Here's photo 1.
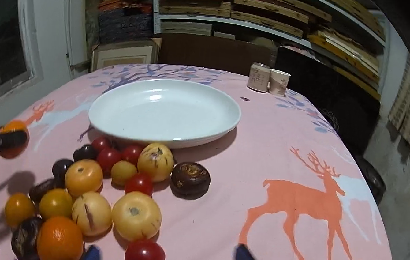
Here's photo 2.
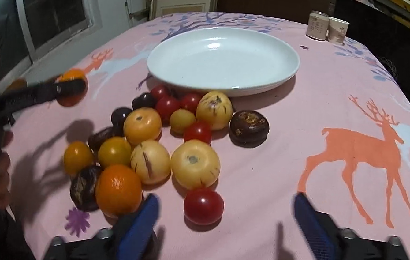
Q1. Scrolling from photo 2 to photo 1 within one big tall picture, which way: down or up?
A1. Up

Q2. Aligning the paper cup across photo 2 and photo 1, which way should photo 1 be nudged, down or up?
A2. Up

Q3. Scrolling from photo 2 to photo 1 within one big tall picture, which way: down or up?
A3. Up

